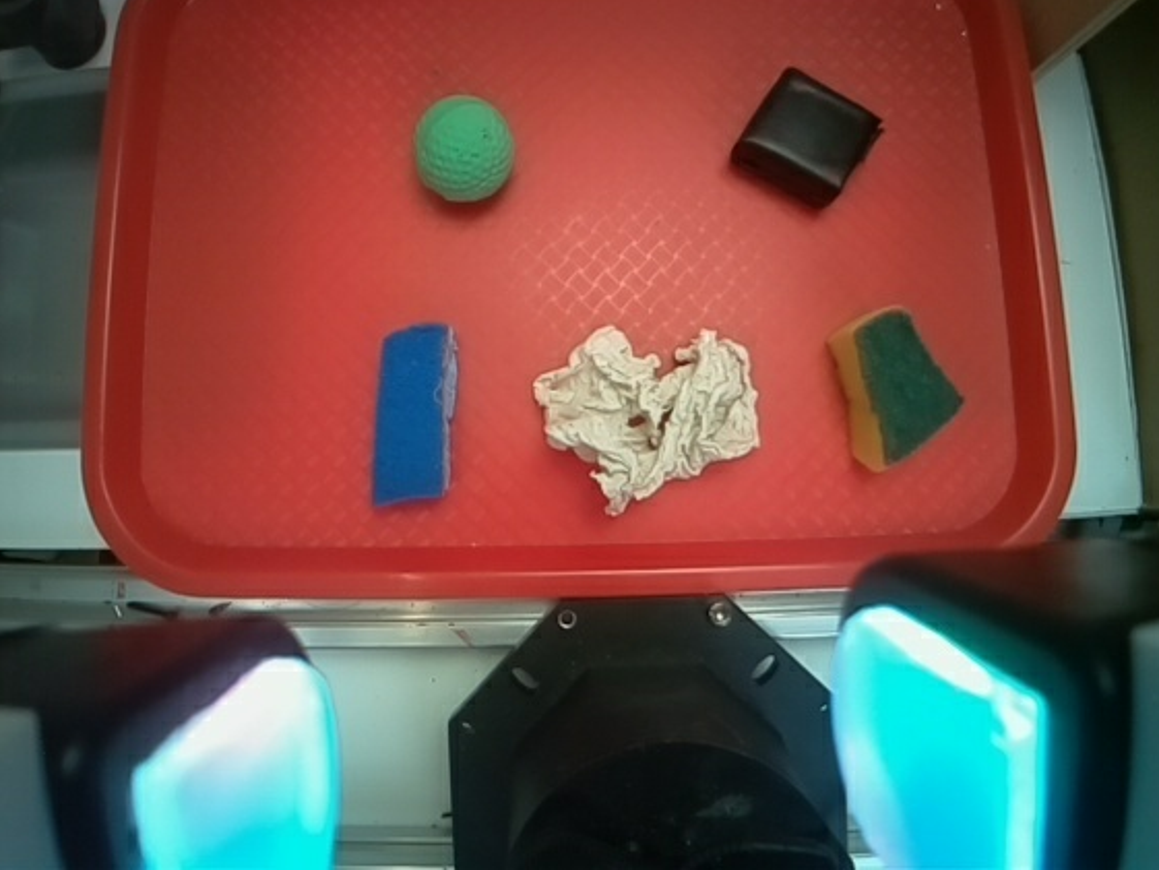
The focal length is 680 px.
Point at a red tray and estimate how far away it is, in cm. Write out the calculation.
Pixel: (583, 575)
Edge pixels: (96, 252), (1052, 252)
Size in the image = 1052 - 96 = 956 px
Physical size: about 41.6 cm
Distance = focal length * physical size / size in the image = 680 * 41.6 / 956 = 29.6 cm
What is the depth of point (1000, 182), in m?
0.297
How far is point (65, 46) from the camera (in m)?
0.299
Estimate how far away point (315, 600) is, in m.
0.285
